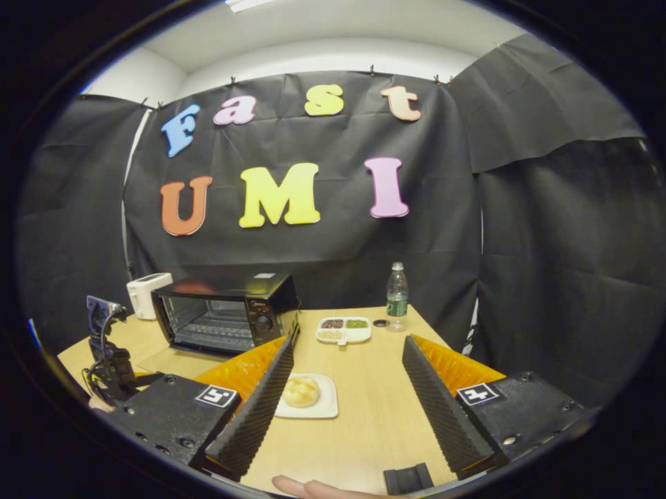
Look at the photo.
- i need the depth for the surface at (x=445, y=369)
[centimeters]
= 9.2
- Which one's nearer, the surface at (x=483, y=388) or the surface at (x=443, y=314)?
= surface at (x=483, y=388)
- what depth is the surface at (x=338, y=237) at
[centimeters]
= 90.9
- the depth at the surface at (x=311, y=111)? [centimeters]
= 87.3
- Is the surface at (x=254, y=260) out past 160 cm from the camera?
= nope
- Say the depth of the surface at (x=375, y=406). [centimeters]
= 29.5
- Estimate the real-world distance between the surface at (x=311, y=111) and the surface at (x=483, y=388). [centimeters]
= 117.7
